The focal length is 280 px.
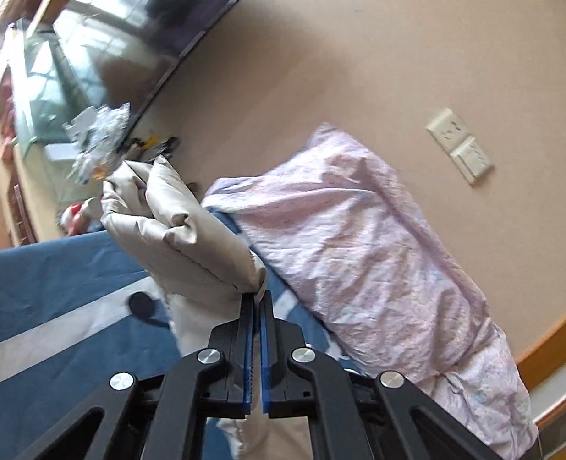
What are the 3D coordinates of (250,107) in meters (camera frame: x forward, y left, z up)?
(0.731, 0.087, 0.342)

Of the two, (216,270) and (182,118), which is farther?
(182,118)

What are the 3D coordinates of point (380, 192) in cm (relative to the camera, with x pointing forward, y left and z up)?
(54.4, -19.7, 7.5)

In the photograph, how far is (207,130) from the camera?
2.574ft

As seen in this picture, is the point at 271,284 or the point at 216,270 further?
the point at 271,284

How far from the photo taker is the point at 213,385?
7.0 centimetres

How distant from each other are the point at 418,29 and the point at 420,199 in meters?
0.461

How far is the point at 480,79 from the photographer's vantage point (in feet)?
1.664

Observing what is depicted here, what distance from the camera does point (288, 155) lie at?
0.711 m

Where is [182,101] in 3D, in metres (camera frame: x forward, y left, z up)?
(0.807, 0.320, 0.418)

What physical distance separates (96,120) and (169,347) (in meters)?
0.659

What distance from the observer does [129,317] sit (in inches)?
8.96

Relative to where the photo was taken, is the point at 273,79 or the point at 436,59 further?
the point at 273,79

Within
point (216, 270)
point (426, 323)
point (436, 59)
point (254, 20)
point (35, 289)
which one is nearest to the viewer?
point (216, 270)

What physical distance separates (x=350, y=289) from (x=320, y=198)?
0.570 ft

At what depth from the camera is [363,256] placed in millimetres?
487

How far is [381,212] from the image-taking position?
0.538 m

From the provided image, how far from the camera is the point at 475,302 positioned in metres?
0.498

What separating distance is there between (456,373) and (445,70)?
0.723m

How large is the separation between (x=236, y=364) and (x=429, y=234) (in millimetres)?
535

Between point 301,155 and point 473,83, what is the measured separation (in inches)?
19.53

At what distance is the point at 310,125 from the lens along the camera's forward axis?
68.2cm

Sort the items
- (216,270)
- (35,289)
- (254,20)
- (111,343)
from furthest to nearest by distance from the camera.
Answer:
1. (254,20)
2. (111,343)
3. (35,289)
4. (216,270)
